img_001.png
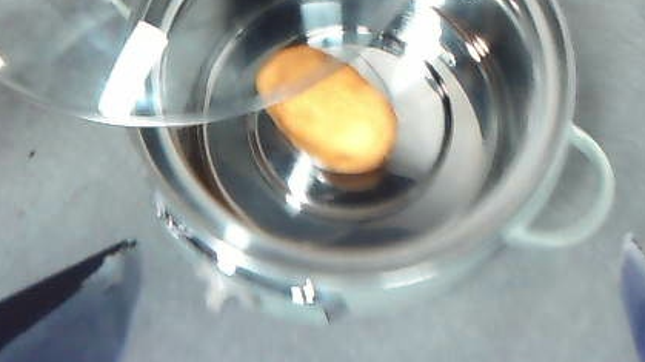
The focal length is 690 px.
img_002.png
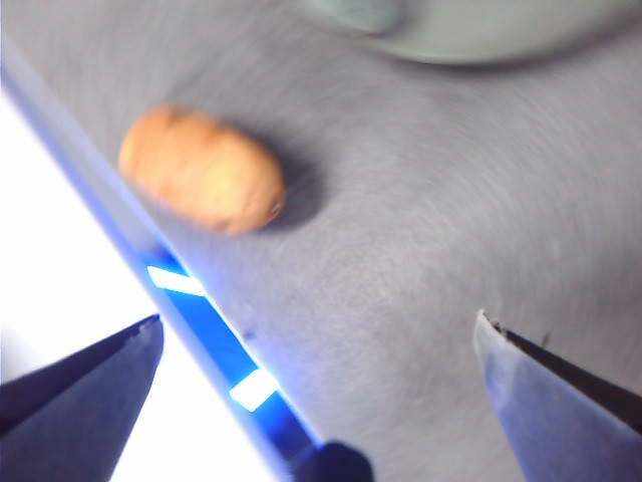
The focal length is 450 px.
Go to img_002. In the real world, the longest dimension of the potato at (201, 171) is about 94 mm.
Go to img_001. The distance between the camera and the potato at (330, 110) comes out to 388 mm.
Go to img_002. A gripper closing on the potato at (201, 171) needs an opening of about 54 mm.
